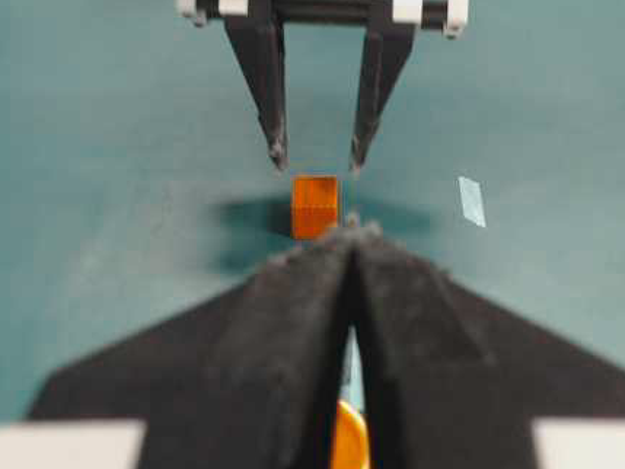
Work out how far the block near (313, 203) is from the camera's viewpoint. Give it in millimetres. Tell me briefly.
Maybe 513 mm.

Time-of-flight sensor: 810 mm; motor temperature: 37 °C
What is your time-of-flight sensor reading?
The time-of-flight sensor reads 810 mm.

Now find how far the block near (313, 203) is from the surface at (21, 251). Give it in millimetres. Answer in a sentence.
I get 165 mm.

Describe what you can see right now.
A small orange block sits on a teal surface below another gripper's open dark fingers, with my own blurry dark gripper fingers in the foreground, a pale strip on the surface to the right, and part of a round yellow-orange object behind my fingers.

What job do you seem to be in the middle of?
It looks like two grippers are working to pick up or hand over a small block.

